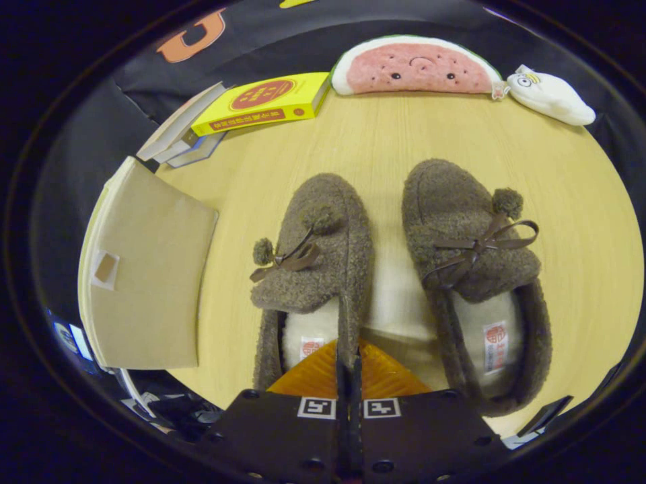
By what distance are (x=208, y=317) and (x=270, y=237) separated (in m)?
0.156

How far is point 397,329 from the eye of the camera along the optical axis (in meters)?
0.171

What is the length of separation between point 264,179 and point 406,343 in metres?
0.291

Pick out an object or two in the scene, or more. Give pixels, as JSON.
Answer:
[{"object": "storage box", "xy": [146, 269]}]

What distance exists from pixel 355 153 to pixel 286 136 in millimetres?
140

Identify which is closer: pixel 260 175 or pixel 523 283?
pixel 523 283

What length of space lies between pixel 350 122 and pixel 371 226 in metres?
0.203

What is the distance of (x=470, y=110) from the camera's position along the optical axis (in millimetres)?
218

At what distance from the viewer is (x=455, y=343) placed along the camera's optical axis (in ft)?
0.342

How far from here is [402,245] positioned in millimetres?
195

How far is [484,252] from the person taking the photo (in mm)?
98

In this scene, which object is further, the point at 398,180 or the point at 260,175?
the point at 260,175

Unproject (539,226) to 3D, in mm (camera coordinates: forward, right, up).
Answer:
(141, 225, 21)

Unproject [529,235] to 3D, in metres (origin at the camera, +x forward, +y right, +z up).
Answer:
(0.145, 0.208, 0.009)

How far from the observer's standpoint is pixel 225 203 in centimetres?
30.8

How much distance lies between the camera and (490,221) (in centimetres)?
10.3

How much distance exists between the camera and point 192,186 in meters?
0.370

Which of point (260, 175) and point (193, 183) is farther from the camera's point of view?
point (193, 183)
